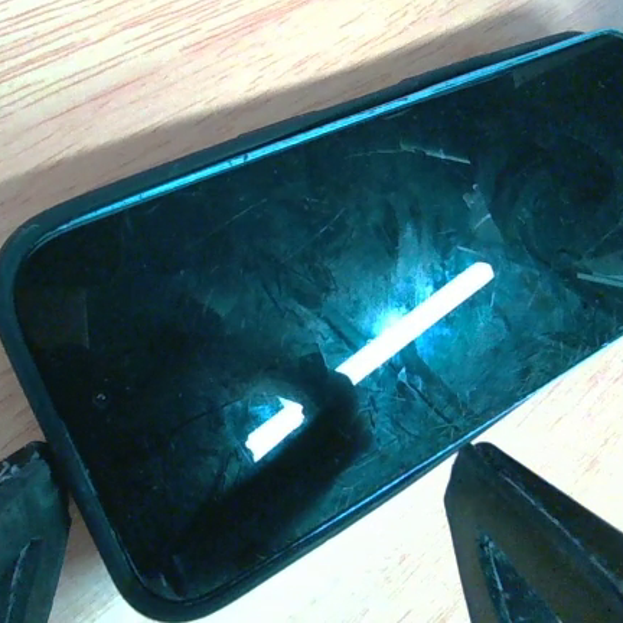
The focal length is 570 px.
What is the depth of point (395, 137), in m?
0.11
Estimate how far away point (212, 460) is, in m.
0.10
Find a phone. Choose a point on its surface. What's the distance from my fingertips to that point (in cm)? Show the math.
Where the fingertips would meet: at (260, 472), depth ~ 9.5 cm
Phone: at (263, 328), depth ~ 10.2 cm
Ahead = object depth - fingertip depth = 10.2 - 9.5 = 0.7 cm
Right of the fingertips ~ 0.1 cm
Down from the fingertips ~ -2.4 cm
Total distance = sqrt(ahead**2 + right**2 + down**2) = sqrt(0.7**2 + 0.1**2 + (-2.4)**2) = 2.5 cm
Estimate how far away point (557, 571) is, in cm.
6.1
